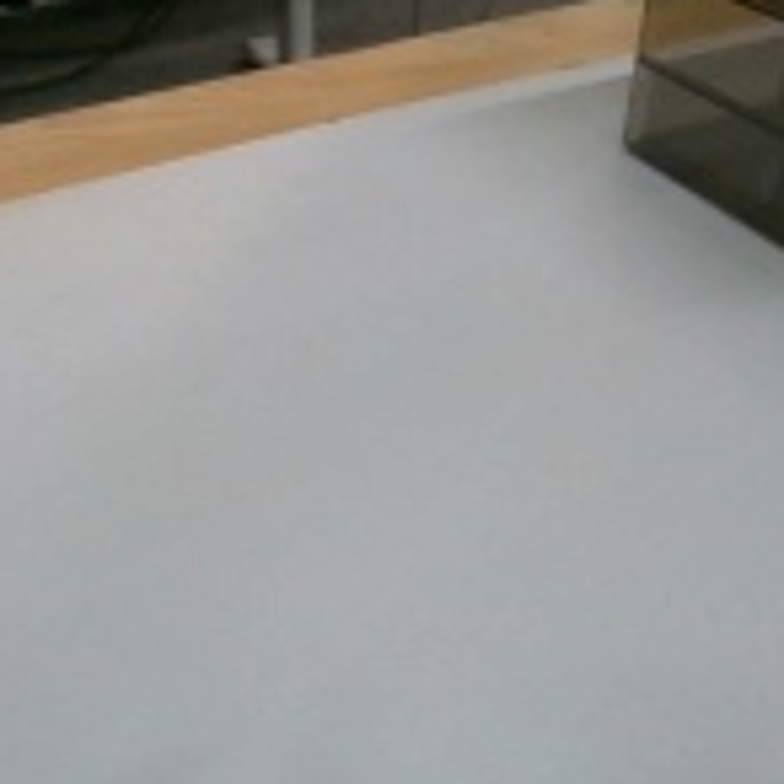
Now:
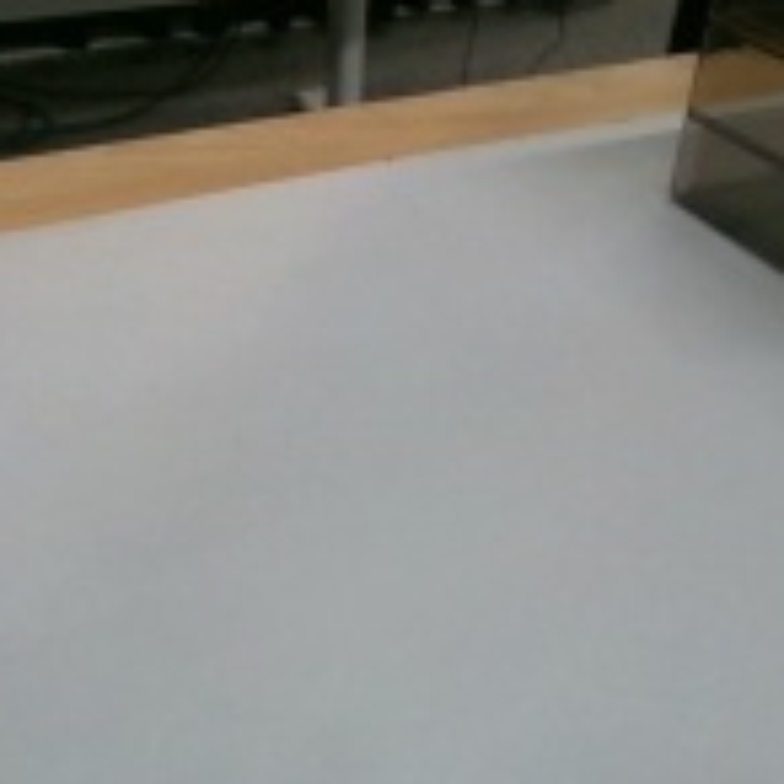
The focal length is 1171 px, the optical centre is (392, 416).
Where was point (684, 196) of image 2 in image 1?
[638, 145]
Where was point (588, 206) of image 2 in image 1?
[539, 160]
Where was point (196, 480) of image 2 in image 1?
[139, 477]
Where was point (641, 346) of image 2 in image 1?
[598, 307]
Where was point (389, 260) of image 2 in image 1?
[334, 229]
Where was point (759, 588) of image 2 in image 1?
[725, 559]
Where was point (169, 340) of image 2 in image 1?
[107, 328]
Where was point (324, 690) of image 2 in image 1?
[280, 695]
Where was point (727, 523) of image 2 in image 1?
[691, 492]
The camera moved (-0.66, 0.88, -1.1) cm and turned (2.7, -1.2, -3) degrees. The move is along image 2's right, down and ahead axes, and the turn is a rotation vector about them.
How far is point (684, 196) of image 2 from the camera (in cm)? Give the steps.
Same point in image 1: (638, 145)
Lens distortion: small
Corrected for the turn = (638, 145) rotated by (-2.7, 1.2, 3) degrees = (674, 215)
Disparity in y = 215 - 196 = 19 px
Pixels from centre = 215 - 416 = -201 px
Depth = (focal length · move down - pixels from centre · move ahead) / disparity = (1171 · 0.88 - (-201) · (-1.1)) / 19 = (1030.48 - 221.1) / 19 = 809.38 / 19 = 42.6 cm
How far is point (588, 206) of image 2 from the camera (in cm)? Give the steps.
Same point in image 1: (539, 160)
Lens distortion: small
Corrected for the turn = (539, 160) rotated by (-2.7, 1.2, 3) degrees = (574, 225)
Disparity in y = 225 - 206 = 19 px
Pixels from centre = 225 - 416 = -191 px
Depth = (focal length · move down - pixels from centre · move ahead) / disparity = (1171 · 0.88 - (-191) · (-1.1)) / 19 = (1030.48 - 210.1) / 19 = 820.38 / 19 = 43.2 cm
